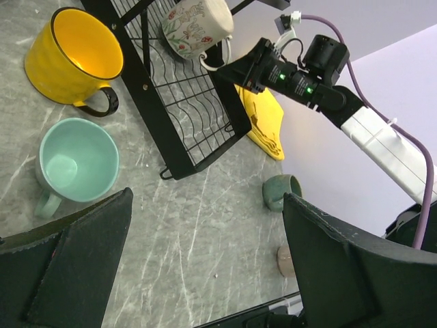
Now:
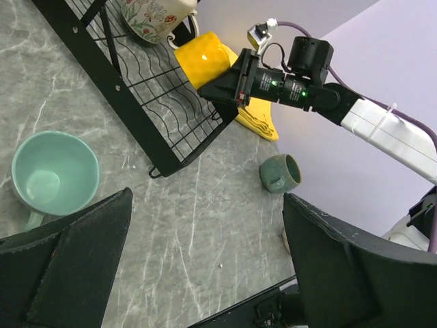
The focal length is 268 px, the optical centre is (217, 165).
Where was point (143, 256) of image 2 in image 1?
[144, 255]
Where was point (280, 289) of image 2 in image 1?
[270, 308]
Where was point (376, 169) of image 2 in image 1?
[376, 202]
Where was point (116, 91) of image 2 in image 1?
[143, 90]
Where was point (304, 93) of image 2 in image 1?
moved
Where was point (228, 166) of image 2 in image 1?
[234, 178]
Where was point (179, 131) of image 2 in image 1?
[194, 137]
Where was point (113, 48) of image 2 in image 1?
[147, 50]
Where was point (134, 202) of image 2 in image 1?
[142, 200]
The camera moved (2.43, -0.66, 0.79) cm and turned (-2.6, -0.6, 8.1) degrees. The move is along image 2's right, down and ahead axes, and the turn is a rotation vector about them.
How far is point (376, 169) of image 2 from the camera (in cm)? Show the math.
In image 1: (376, 202)
Lens distortion: small
With the camera's turn undone = (376, 202) rotated by (2.6, 0.6, -8.1) degrees = (382, 167)
Parallax in x = 382 - 376 = 6 px, too small to triangulate
Depth by eye ~ 75.9 cm
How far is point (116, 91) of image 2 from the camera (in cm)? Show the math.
In image 1: (143, 90)
Lens distortion: small
With the camera's turn undone = (143, 90) rotated by (2.6, 0.6, -8.1) degrees = (134, 88)
Parallax in x = 134 - 116 = 18 px
Pixels from centre = 134 - 217 = -83 px
Depth = (focal length * move right - pixels from centre * move ahead) / parallax = (268 * 2.43 - (-83) * 0.79) / 18 = (651.24 - (-65.57)) / 18 = 716.81 / 18 = 39.8 cm
